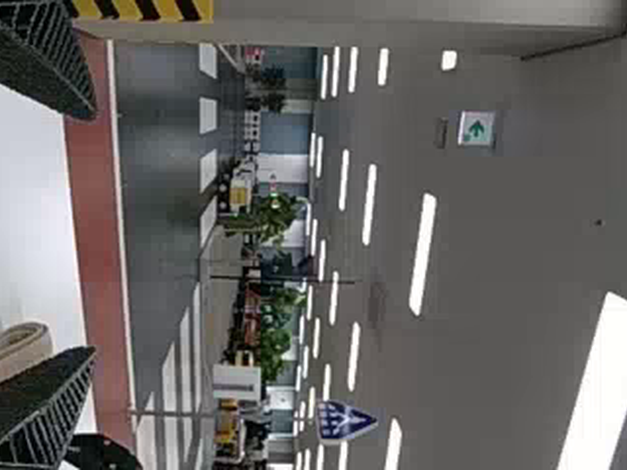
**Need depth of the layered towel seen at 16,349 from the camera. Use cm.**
42 cm.

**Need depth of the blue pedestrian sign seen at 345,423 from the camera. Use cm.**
335 cm.

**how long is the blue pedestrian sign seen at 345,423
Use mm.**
488 mm.

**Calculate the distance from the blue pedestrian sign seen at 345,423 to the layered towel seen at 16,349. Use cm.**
336 cm.

